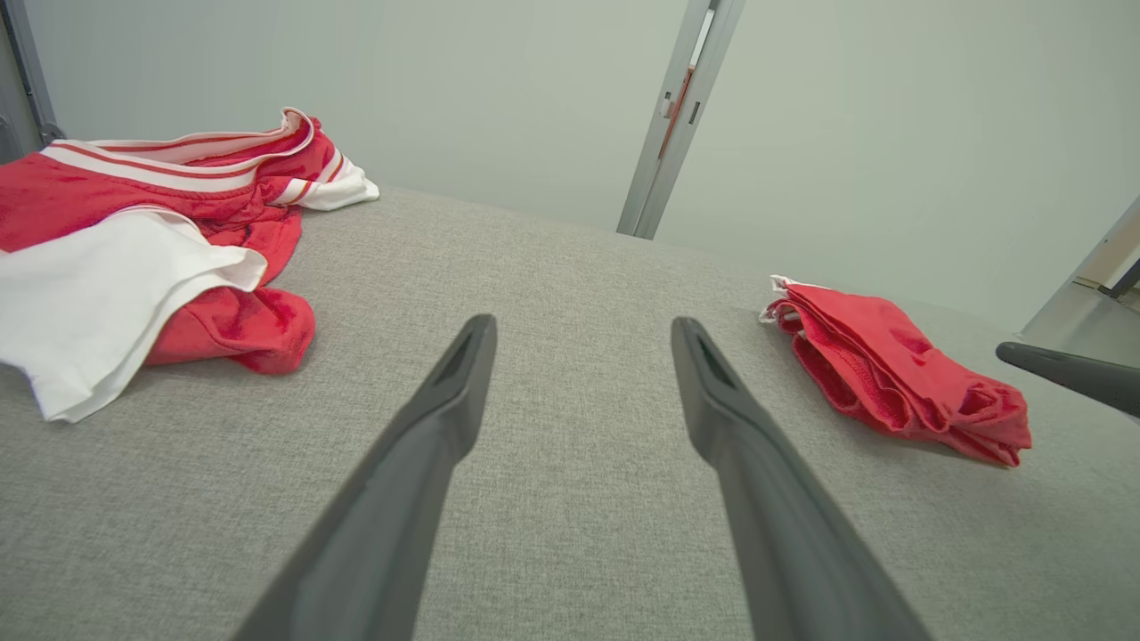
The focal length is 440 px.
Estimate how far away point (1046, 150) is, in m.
0.766
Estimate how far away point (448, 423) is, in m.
0.078
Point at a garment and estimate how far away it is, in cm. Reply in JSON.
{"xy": [890, 365], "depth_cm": 27.0}
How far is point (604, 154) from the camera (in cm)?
74.7
